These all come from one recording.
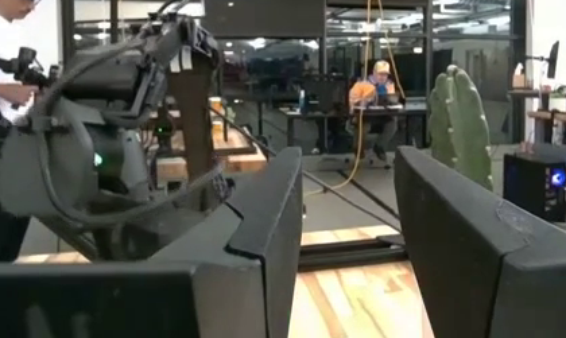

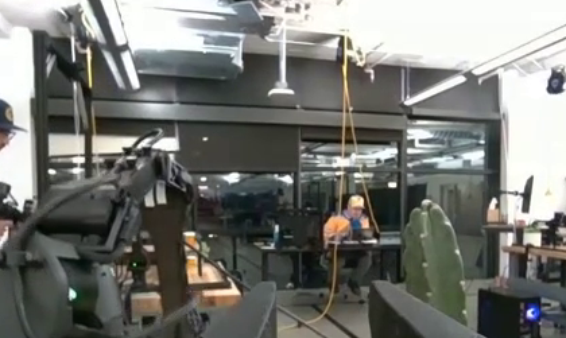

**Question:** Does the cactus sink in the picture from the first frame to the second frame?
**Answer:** yes

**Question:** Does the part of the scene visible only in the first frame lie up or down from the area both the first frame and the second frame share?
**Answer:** down

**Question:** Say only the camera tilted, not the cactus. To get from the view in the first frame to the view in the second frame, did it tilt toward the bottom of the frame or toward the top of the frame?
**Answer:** toward the top of the frame

